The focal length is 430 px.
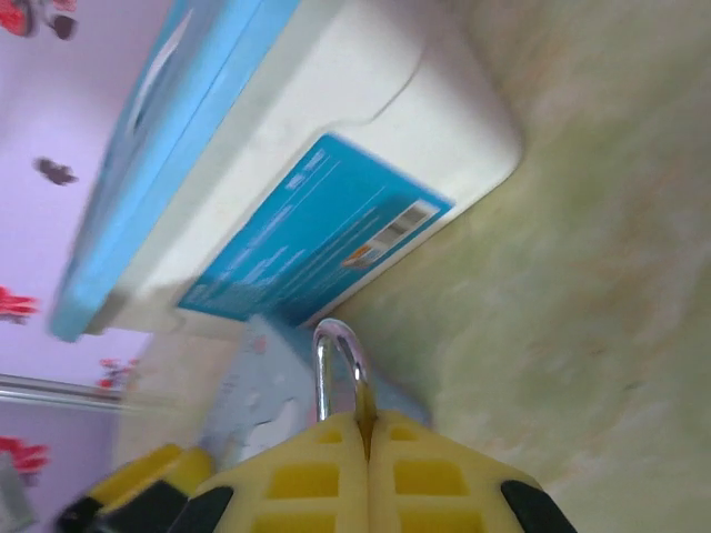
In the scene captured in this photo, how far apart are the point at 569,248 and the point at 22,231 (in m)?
0.656

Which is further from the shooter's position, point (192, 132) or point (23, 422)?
point (23, 422)

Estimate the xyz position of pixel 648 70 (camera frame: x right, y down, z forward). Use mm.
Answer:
(146, -99, 215)

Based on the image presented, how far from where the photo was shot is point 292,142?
20.1 centimetres

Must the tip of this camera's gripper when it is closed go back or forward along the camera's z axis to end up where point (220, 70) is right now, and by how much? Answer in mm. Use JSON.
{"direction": "forward", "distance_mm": 60}

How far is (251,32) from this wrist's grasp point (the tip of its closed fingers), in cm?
13.2

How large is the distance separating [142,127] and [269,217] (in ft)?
0.255

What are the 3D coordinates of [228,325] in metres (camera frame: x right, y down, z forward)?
(-0.101, 0.045, 0.334)

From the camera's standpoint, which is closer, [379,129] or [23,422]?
[379,129]

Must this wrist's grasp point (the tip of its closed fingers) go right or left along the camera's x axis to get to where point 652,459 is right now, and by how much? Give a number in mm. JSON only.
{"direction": "right", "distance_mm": 112}

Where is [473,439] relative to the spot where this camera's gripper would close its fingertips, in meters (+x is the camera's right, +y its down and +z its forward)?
(0.059, 0.054, 0.133)

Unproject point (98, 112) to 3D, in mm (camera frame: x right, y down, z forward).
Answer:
(-295, -175, 486)

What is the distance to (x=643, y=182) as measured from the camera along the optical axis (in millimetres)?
200

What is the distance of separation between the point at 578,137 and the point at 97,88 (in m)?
0.485

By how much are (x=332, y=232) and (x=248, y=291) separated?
8.0 cm

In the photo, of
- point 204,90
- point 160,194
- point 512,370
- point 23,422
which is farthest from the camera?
point 23,422

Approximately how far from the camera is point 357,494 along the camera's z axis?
6.1cm

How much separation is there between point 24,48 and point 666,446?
59.7 centimetres

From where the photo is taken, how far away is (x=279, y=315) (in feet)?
1.091

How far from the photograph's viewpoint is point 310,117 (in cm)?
19.1

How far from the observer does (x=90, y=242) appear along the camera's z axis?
0.228 meters

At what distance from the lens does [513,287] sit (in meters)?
0.236

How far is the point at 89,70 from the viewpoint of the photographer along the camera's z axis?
45.4 centimetres

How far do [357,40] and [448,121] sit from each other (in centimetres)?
6.6

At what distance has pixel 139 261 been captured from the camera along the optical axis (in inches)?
9.75

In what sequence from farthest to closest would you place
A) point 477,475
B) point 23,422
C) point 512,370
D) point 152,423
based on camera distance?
point 23,422 → point 152,423 → point 512,370 → point 477,475

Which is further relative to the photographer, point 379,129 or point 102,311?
point 102,311
